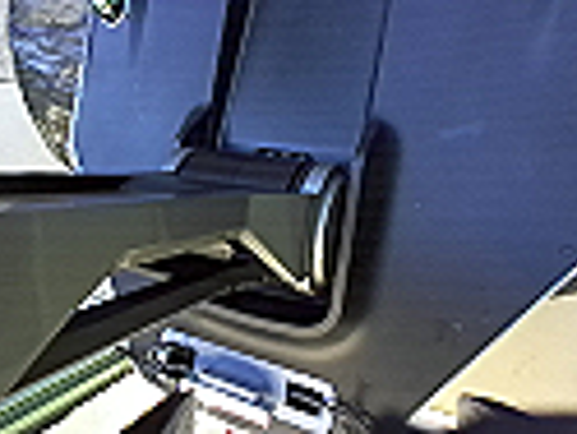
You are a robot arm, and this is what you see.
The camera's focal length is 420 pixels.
1. Camera distance of the spot at (x=477, y=302)?
A: 209 mm
B: 370 mm
B
2. The spot at (x=2, y=177) and the spot at (x=297, y=103): which of them is farther from the lens?
A: the spot at (x=2, y=177)
B: the spot at (x=297, y=103)
B
3. Tell me the distance from the camera to the spot at (x=66, y=39).
A: 572 mm
B: 354 mm
A
4. How far is the spot at (x=140, y=113) from where the picture was taken?
A: 532 mm
B: 339 mm
C: 216 mm
A
5. From the camera, how far is the spot at (x=376, y=237)?
A: 823 mm
B: 1702 mm
C: 398 mm
D: 3520 mm
C
